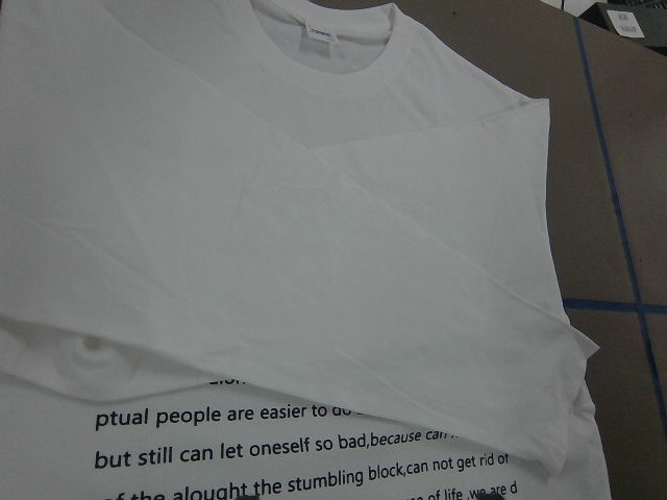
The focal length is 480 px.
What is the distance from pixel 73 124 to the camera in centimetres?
32.1

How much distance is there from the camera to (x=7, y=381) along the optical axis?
0.867 feet

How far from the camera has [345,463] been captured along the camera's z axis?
13.15 inches

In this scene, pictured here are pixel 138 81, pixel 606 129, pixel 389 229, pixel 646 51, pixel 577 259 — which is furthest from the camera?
pixel 646 51

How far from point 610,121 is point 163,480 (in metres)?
0.637

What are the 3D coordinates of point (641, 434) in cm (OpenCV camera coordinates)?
(30.3, 18.0, 47.5)

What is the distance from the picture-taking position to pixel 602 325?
49.7 centimetres

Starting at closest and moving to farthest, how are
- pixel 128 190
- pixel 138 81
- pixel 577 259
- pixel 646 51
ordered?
pixel 128 190 < pixel 138 81 < pixel 577 259 < pixel 646 51

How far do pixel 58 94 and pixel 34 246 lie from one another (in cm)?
10.7

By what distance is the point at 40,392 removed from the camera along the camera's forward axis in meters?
0.270

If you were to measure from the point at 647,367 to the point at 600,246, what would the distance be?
0.444 feet

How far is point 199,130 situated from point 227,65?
0.221 ft

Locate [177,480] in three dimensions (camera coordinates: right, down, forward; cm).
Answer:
(-9.3, 13.5, 28.7)

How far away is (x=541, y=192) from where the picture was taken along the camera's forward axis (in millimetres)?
509

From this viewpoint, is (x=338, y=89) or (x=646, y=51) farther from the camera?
(x=646, y=51)

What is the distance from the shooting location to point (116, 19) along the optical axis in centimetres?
35.6

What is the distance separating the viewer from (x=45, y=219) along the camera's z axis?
0.973 feet

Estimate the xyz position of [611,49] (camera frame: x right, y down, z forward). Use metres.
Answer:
(0.386, -0.284, 0.672)

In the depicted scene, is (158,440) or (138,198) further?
(138,198)

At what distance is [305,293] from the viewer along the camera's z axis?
1.172 feet

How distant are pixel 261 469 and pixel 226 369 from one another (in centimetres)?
6.7

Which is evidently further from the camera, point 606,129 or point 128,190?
point 606,129

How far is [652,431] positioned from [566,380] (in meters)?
0.132
